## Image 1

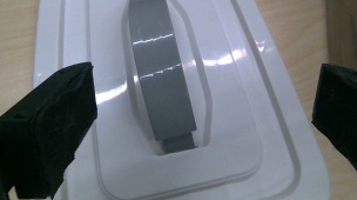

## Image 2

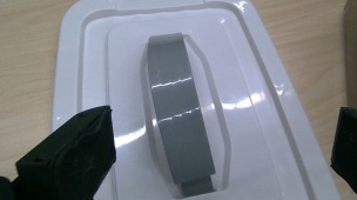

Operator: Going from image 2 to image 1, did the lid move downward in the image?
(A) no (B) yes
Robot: (A)
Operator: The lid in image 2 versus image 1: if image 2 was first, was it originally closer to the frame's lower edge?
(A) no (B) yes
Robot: (B)
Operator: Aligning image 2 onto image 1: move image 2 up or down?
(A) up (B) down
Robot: (A)
